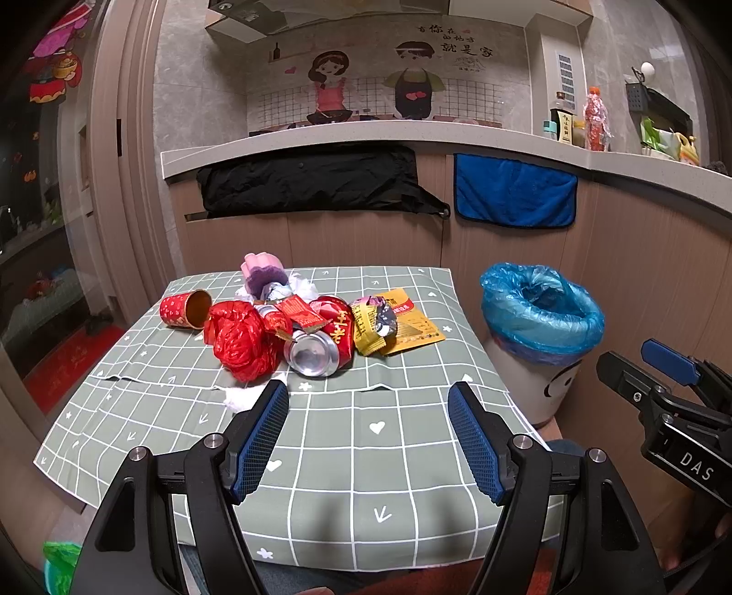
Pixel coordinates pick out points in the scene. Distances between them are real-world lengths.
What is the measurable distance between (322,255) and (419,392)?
1.949 ft

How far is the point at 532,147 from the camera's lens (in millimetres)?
516

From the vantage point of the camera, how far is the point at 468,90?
2.904 feet

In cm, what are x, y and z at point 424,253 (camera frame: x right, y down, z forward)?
(15.4, -15.1, 73.8)

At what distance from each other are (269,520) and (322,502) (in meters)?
0.047

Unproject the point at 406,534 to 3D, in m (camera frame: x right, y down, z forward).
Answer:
(0.029, 0.167, 0.159)

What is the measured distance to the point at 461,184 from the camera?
61.6cm

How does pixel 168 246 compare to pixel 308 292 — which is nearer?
pixel 308 292

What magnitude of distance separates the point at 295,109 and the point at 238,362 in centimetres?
129.6

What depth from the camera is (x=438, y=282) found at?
1.801ft

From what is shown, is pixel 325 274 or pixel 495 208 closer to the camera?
pixel 325 274

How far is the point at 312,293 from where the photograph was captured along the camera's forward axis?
0.413 meters

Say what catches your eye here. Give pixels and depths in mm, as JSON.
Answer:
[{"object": "flat orange sachet", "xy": [411, 328], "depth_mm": 391}, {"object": "crumpled red plastic bag", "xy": [243, 340], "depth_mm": 288}, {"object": "red paper cup", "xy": [185, 310], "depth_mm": 368}, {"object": "crushed red can", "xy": [320, 348], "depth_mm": 306}, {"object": "blue towel", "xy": [514, 192], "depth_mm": 594}, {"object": "black cloth", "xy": [311, 183], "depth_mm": 682}]

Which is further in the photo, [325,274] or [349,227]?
[349,227]

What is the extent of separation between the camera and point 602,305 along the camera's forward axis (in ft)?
1.668

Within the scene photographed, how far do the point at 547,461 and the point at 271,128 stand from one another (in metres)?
1.513

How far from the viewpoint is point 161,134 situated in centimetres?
65.2

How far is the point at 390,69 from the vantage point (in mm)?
900
